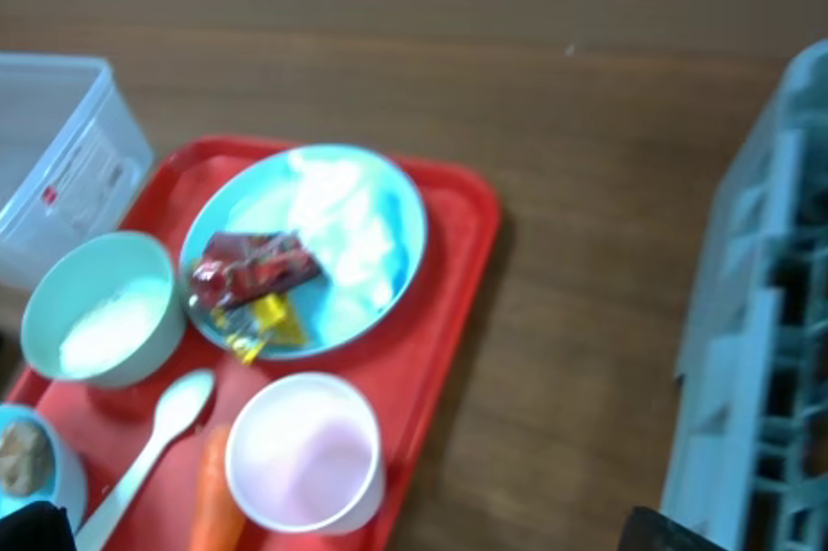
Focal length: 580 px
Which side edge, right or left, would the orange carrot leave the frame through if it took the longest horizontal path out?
right
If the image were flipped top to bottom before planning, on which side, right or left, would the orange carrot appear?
left
